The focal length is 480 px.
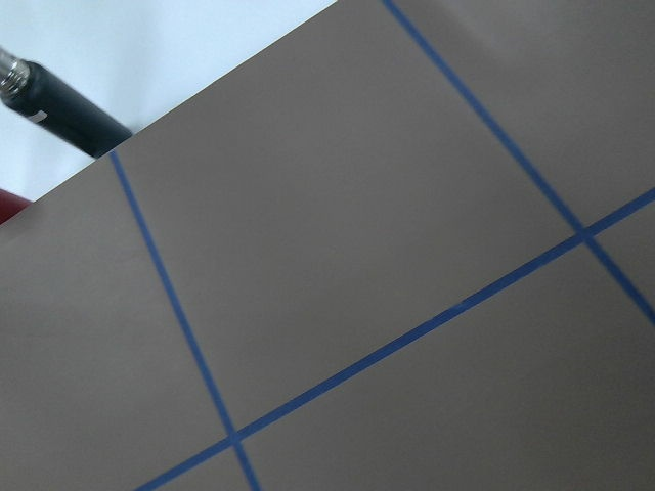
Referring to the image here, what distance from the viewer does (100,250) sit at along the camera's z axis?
587 millimetres

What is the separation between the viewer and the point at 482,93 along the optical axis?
508 millimetres

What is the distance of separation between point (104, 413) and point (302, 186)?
335mm

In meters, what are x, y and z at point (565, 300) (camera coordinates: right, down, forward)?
(0.217, 0.047, 0.435)

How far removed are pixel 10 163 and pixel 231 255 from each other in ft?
1.739

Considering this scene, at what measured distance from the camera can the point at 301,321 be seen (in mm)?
496

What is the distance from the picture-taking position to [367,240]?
0.500 m

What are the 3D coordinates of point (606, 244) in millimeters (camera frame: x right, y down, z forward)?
(256, -3, 437)

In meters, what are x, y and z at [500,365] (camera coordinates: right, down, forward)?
(0.158, 0.107, 0.436)

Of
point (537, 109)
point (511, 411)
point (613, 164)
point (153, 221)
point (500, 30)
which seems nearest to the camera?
point (511, 411)

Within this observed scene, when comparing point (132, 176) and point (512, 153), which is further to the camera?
point (132, 176)

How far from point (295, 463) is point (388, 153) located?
0.332 m

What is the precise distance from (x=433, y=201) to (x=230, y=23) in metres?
0.490

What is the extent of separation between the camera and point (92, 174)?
62.1 centimetres

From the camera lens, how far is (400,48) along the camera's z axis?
1.801 ft

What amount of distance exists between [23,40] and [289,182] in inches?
27.40

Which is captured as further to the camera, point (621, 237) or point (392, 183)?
point (392, 183)

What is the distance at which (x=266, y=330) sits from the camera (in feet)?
1.653

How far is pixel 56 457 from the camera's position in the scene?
20.88 inches

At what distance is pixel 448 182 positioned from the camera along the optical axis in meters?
0.493

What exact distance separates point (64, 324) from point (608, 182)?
2.018 ft

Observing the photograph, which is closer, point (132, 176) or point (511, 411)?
point (511, 411)

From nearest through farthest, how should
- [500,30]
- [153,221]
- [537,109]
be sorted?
[537,109]
[500,30]
[153,221]
